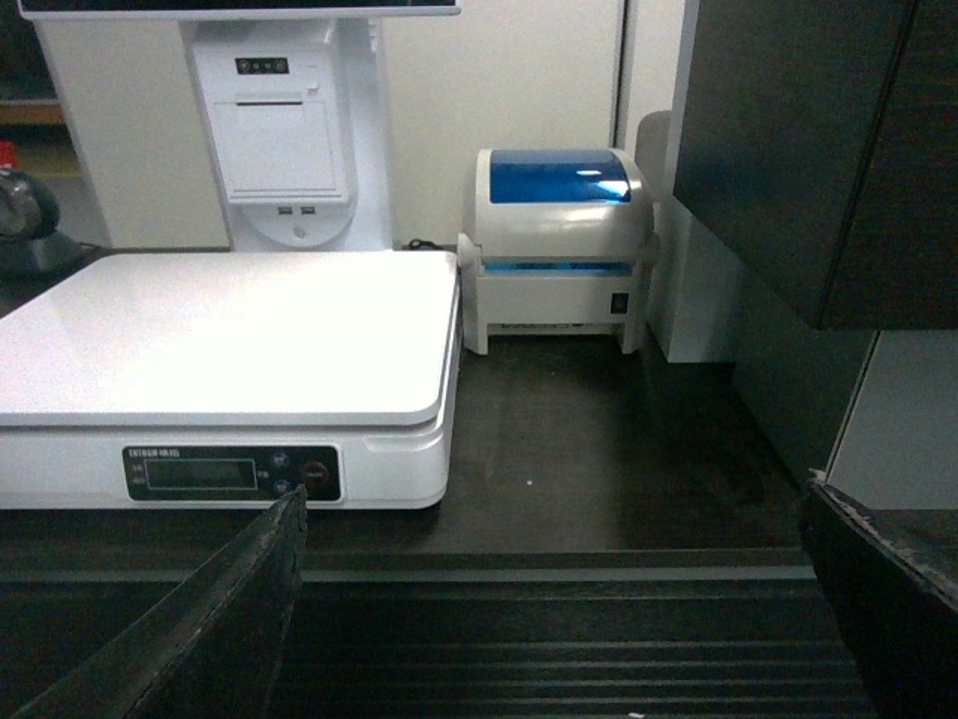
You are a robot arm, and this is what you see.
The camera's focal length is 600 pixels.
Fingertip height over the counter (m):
0.213
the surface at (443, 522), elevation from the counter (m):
0.000
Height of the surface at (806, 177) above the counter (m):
0.222
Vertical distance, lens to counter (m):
0.284
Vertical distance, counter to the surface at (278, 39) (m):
0.273
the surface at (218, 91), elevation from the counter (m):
0.230
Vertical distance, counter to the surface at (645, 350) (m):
0.000
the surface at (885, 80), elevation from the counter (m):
0.266
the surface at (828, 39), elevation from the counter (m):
0.279
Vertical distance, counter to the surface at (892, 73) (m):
0.269
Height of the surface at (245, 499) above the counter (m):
0.031
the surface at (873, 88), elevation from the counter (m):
0.263
